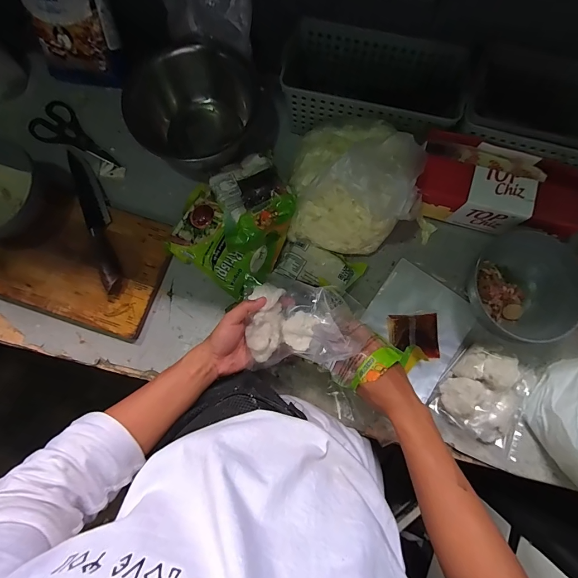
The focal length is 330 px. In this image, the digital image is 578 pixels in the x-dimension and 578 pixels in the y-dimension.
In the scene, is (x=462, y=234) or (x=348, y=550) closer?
(x=348, y=550)

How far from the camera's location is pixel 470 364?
0.498m

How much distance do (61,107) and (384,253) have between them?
0.664m

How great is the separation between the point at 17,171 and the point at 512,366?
85.1 cm

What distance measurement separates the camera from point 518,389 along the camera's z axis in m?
0.484

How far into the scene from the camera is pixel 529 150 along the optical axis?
1.627ft

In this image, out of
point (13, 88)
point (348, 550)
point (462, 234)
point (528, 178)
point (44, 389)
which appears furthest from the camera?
point (44, 389)

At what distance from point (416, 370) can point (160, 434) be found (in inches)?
14.89

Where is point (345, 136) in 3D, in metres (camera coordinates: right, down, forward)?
(0.089, -0.238, 0.515)

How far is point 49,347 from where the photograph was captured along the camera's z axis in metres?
0.534

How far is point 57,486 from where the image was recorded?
320 millimetres

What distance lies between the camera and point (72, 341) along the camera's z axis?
53.3cm

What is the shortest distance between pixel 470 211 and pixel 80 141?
2.285 feet

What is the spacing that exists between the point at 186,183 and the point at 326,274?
11.71 inches

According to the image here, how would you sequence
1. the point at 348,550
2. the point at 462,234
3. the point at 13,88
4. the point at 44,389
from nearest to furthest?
the point at 348,550, the point at 462,234, the point at 13,88, the point at 44,389

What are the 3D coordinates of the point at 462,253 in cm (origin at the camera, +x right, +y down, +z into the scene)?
(29.2, -6.1, 55.2)

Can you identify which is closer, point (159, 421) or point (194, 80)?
point (159, 421)

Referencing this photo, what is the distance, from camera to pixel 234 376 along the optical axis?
452mm

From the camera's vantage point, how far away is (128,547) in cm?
22.6

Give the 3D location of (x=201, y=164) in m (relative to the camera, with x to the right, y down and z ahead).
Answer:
(-0.156, -0.220, 0.583)

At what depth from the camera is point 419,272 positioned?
547mm

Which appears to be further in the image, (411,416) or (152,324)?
(152,324)

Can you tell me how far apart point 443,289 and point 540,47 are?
1.232 ft
